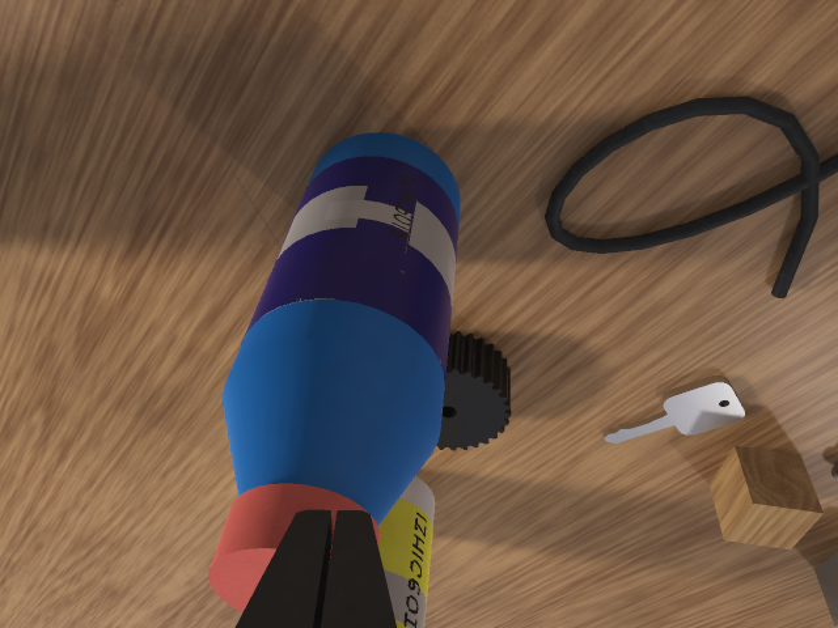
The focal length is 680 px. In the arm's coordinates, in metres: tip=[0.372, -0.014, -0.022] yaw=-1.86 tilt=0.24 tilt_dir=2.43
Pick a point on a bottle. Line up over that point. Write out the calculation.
Bottle: at (342, 352)
Spot straight below the gripper: (366, 370)
Offset right in the picture ≈ -0.005 m
Offset up in the picture ≈ 0.002 m
Picture right, in the arm's axes = (cos(yaw), sin(yaw)) = (cos(-1.86), sin(-1.86)) = (-0.285, -0.958)
Picture up, in the arm's axes = (-sin(yaw), cos(yaw)) = (0.958, -0.285)
Move = offset right · picture right + offset up · picture up = -0.005 · (-0.285, -0.958) + 0.002 · (0.958, -0.285) = (0.003, 0.004) m
New position = tip + move = (0.372, -0.014) + (0.003, 0.004) = (0.375, -0.010) m
Length of the move = √(0.003² + 0.004²) = 0.005 m
Lined up already (within 0.02 m)? 0.005 < 0.02, so yes
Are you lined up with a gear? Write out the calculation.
Gear: at (474, 394)
Spot straight below the gripper: (366, 370)
Offset right in the picture ≈ 0.027 m
Offset up in the picture ≈ -0.088 m
Picture right, in the arm's axes = (cos(yaw), sin(yaw)) = (cos(-1.86), sin(-1.86)) = (-0.285, -0.958)
Picture up, in the arm's axes = (-sin(yaw), cos(yaw)) = (0.958, -0.285)
Move = offset right · picture right + offset up · picture up = 0.027 · (-0.285, -0.958) + (-0.088) · (0.958, -0.285) = (-0.092, -0.001) m
New position = tip + move = (0.372, -0.014) + (-0.092, -0.001) = (0.280, -0.015) m
Length of the move = √((-0.092)² + (-0.001)²) = 0.092 m
Lined up (within 0.02 m)? 0.092 ≥ 0.02, so no
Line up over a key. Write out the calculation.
Key: at (688, 410)
Spot straight below the gripper: (366, 370)
Offset right in the picture ≈ 0.112 m
Offset up in the picture ≈ -0.104 m
Picture right, in the arm's axes = (cos(yaw), sin(yaw)) = (cos(-1.86), sin(-1.86)) = (-0.285, -0.958)
Picture up, in the arm's axes = (-sin(yaw), cos(yaw)) = (0.958, -0.285)
Move = offset right · picture right + offset up · picture up = 0.112 · (-0.285, -0.958) + (-0.104) · (0.958, -0.285) = (-0.132, -0.078) m
New position = tip + move = (0.372, -0.014) + (-0.132, -0.078) = (0.240, -0.092) m
Length of the move = √((-0.132)² + (-0.078)²) = 0.153 m
Lined up already (within 0.02 m)? 0.153 ≥ 0.02, so no
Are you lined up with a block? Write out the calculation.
Block: at (765, 497)
Spot straight below the gripper: (366, 370)
Offset right in the picture ≈ 0.145 m
Offset up in the picture ≈ -0.128 m
Picture right, in the arm's axes = (cos(yaw), sin(yaw)) = (cos(-1.86), sin(-1.86)) = (-0.285, -0.958)
Picture up, in the arm's axes = (-sin(yaw), cos(yaw)) = (0.958, -0.285)
Move = offset right · picture right + offset up · picture up = 0.145 · (-0.285, -0.958) + (-0.128) · (0.958, -0.285) = (-0.164, -0.102) m
New position = tip + move = (0.372, -0.014) + (-0.164, -0.102) = (0.208, -0.116) m
Length of the move = √((-0.164)² + (-0.102)²) = 0.193 m
Lined up (within 0.02 m)? 0.193 ≥ 0.02, so no
